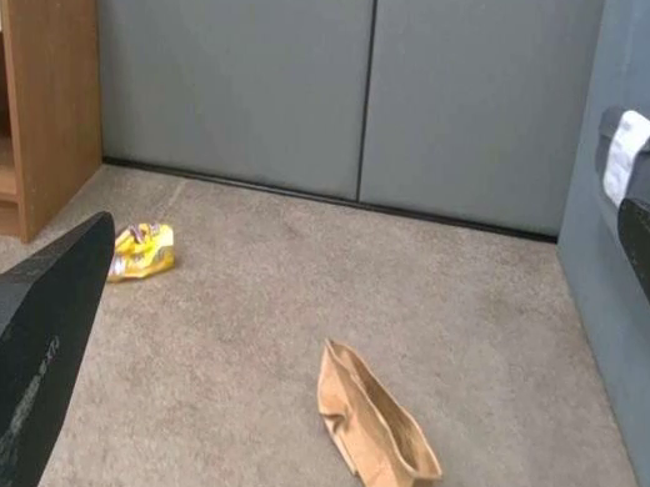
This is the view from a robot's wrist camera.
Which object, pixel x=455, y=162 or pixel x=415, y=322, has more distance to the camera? pixel x=455, y=162
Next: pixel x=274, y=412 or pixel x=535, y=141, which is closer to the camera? pixel x=274, y=412
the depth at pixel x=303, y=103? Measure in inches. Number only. 46.9
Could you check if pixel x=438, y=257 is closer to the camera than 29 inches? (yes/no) no
